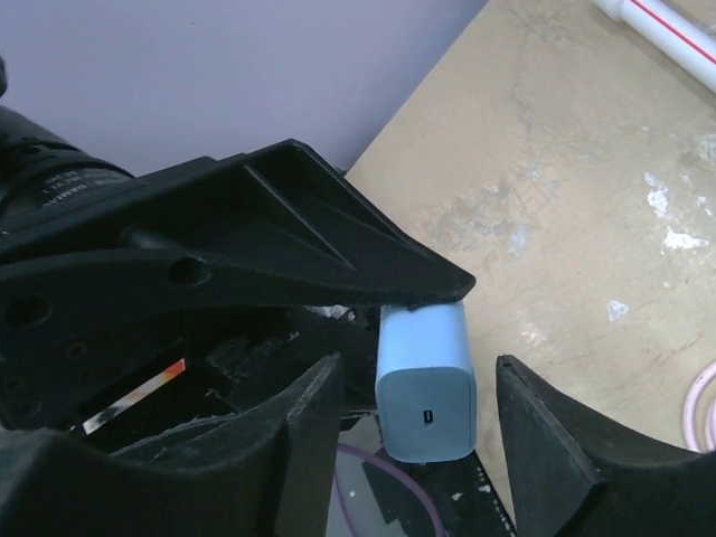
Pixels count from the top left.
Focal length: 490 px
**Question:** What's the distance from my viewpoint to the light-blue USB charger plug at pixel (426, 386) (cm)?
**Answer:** Around 13.2cm.

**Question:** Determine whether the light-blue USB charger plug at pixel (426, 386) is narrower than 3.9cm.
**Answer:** Yes.

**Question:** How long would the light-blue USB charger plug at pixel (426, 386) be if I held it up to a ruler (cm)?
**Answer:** close to 4.6cm

